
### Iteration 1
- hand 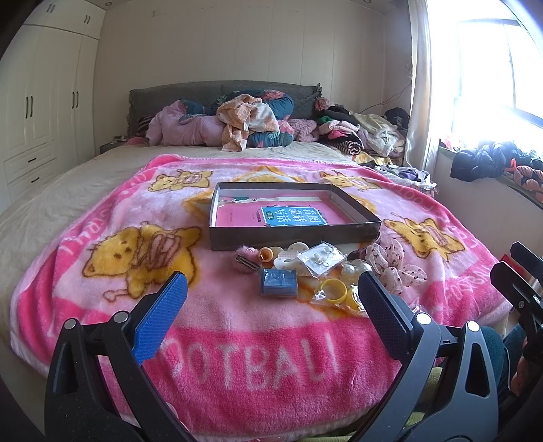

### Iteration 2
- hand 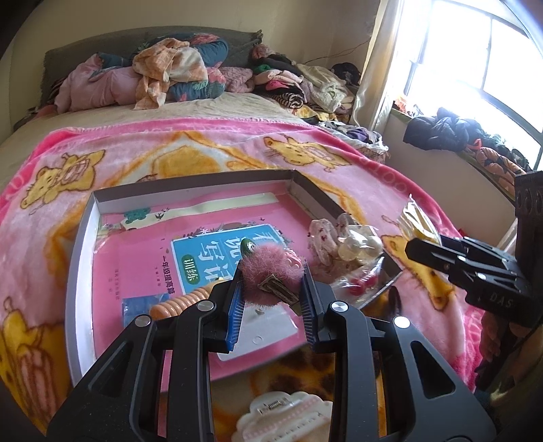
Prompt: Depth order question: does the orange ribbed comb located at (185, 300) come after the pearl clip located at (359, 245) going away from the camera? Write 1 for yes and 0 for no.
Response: 0

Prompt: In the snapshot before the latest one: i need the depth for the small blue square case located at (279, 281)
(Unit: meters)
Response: Looks like 0.239 meters.

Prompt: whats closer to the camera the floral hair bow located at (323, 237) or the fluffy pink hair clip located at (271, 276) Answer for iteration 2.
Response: Looks like the fluffy pink hair clip.

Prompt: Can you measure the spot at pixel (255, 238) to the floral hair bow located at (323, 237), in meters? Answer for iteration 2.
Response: Just about 0.077 meters.

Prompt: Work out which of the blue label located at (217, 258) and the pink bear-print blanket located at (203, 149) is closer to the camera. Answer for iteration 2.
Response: Pretty sure it's the blue label.

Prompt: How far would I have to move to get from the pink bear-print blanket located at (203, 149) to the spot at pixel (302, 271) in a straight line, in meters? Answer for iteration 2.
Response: Just about 0.378 meters.

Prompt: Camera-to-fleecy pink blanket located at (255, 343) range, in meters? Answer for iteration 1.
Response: It's about 0.188 meters away.

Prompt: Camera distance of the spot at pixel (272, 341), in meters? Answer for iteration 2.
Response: About 0.136 meters from the camera.

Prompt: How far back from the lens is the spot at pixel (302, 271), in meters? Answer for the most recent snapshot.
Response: 0.107 meters or so.

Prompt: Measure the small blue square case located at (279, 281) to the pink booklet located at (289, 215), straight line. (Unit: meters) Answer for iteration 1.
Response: Estimated: 0.204 meters.

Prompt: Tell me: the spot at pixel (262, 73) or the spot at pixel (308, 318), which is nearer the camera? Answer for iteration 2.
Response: The closer one is the spot at pixel (308, 318).

